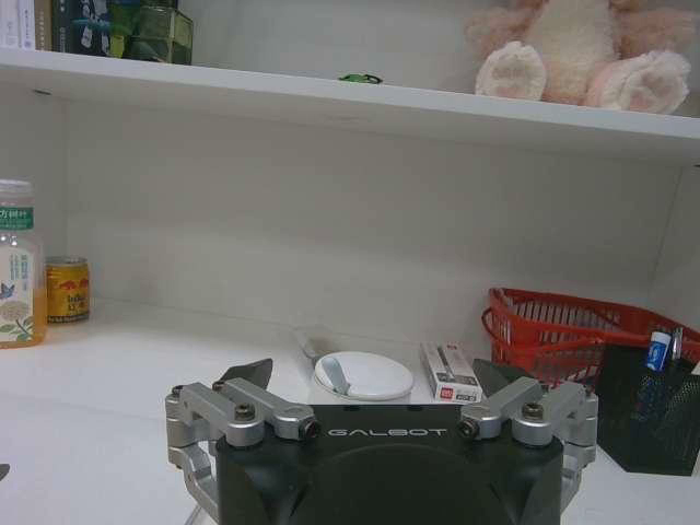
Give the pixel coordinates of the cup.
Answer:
(377, 386)

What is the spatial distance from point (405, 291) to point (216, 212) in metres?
0.333

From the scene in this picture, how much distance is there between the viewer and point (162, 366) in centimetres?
53.3

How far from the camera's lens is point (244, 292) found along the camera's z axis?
2.372ft

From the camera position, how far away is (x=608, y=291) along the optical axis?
66.2cm

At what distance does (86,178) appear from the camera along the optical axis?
71.5cm

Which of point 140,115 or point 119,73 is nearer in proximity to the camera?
point 119,73

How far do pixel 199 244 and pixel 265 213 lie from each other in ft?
0.411

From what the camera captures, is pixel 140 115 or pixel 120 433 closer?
pixel 120 433

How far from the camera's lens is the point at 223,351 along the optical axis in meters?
0.597

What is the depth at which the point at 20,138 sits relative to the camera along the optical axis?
0.624 meters

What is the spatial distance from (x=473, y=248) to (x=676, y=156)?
0.277m

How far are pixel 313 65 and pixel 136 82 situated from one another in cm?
27.6

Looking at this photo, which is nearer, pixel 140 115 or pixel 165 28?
pixel 165 28

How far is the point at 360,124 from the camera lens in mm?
576

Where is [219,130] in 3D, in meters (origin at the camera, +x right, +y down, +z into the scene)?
(-0.207, -0.216, 0.676)

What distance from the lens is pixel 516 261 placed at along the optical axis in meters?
0.667

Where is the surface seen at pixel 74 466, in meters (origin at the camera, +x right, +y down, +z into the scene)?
(-0.213, 0.154, 0.330)
